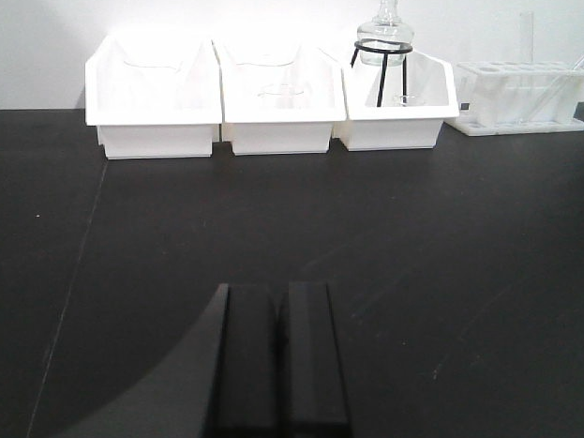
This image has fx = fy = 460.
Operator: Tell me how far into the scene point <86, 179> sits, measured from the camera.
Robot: 524 mm.
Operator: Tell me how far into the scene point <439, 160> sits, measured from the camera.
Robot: 632 mm.
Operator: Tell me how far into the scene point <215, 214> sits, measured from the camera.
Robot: 477 mm.
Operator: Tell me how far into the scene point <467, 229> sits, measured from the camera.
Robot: 481 mm.
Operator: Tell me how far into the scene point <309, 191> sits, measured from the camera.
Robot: 532 mm.
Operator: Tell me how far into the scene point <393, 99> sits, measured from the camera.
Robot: 683 mm.
